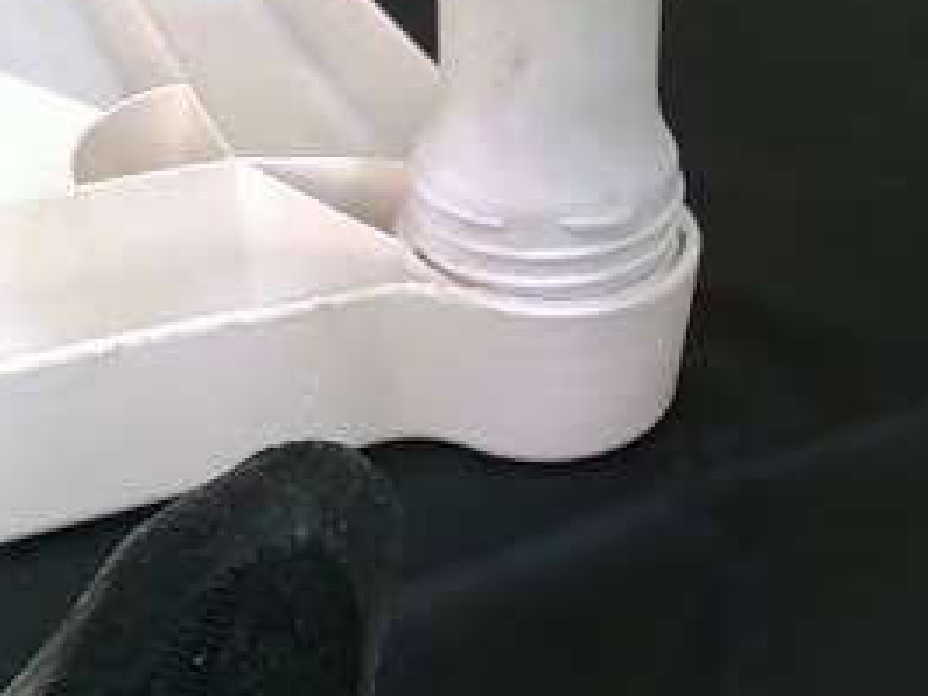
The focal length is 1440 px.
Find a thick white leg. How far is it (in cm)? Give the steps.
Pixel: (551, 197)
Opposite edges: (442, 20), (660, 20)
Apparent size = 660 - 442 = 218 px
Real size ≈ 3.5 cm
Depth = focal length × real size / apparent size = 1440 × 3.5 / 218 = 23.1 cm
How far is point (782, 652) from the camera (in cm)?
27.1
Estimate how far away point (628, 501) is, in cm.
25.3
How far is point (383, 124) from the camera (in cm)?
33.1
